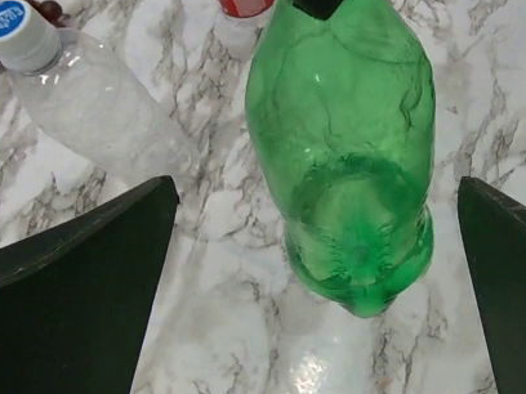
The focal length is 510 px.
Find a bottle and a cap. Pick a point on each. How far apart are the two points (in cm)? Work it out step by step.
Bottle: at (339, 86), depth ~ 13.3 cm
Cap: at (10, 28), depth ~ 24.4 cm
Gap across the image ~ 16.4 cm
Depth gap = 24.4 - 13.3 = 11.1 cm
Distance = sqrt(gap across the image**2 + depth gap**2) = sqrt(16.4**2 + 11.1**2) = 19.8 cm
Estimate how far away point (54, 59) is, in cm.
26.8
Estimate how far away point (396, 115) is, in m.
0.140
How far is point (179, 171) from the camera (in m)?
0.416
